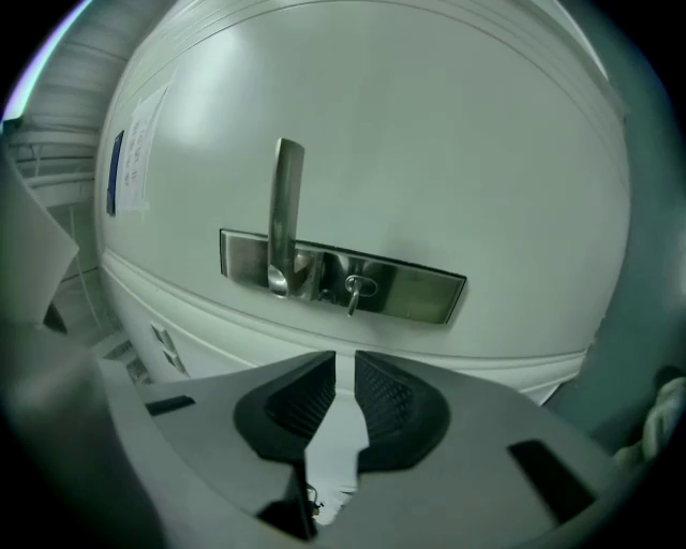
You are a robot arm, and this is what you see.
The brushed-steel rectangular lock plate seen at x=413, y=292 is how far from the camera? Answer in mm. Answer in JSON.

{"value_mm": 183}

